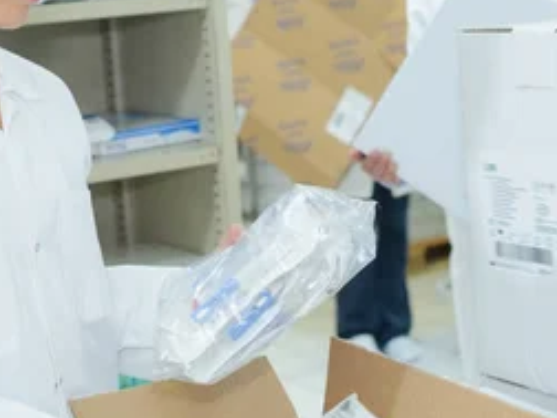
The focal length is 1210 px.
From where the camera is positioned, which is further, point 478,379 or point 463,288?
point 463,288

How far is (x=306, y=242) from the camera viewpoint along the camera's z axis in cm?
124

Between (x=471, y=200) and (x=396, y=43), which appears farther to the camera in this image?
(x=396, y=43)

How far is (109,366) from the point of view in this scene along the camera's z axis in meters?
1.56

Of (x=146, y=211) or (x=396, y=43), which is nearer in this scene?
(x=146, y=211)

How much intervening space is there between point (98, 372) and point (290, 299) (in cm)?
42

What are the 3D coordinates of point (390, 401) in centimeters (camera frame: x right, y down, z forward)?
(11, 20, 126)

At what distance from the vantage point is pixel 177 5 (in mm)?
2671

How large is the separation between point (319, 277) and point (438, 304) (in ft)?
12.4

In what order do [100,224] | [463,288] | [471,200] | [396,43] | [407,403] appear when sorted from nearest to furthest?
[407,403]
[471,200]
[463,288]
[100,224]
[396,43]

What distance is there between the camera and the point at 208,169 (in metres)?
2.83

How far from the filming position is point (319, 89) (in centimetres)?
372

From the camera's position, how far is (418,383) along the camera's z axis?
123cm

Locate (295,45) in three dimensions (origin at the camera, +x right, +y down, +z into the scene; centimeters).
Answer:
(5, -50, 368)

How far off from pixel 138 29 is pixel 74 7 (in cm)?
47

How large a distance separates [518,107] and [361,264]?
29 centimetres

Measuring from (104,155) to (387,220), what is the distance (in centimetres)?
177

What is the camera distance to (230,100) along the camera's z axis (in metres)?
2.76

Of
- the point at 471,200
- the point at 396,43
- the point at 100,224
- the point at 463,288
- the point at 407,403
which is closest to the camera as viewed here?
the point at 407,403

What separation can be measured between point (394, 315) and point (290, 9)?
1.18m

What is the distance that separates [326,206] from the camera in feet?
4.20

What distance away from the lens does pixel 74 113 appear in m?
1.60

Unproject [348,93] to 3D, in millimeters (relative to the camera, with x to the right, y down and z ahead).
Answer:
(213, -352, 3714)
